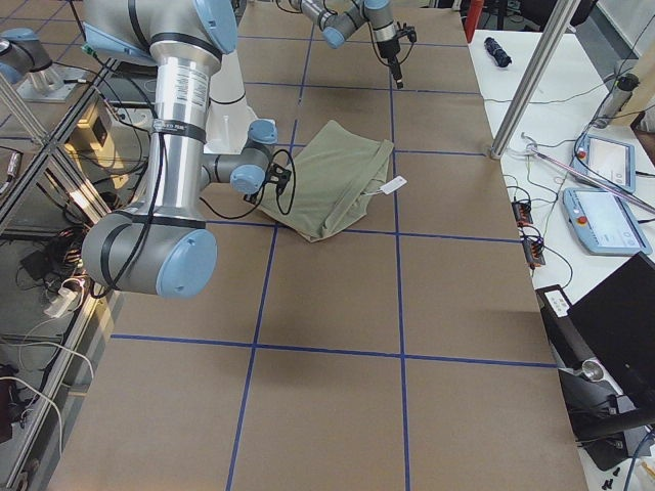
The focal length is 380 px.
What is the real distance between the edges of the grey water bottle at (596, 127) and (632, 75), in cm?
23.1
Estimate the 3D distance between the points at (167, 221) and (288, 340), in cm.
55.2
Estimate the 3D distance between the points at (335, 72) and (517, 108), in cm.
86.5
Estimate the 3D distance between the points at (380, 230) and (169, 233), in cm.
77.7
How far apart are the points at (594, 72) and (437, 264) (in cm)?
160.8
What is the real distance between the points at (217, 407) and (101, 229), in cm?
53.6
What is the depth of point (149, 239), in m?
0.586
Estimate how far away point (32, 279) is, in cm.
195.1
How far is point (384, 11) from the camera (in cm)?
123.3
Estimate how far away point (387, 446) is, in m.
0.883
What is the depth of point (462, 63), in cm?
181.9
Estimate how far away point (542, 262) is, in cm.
128.4
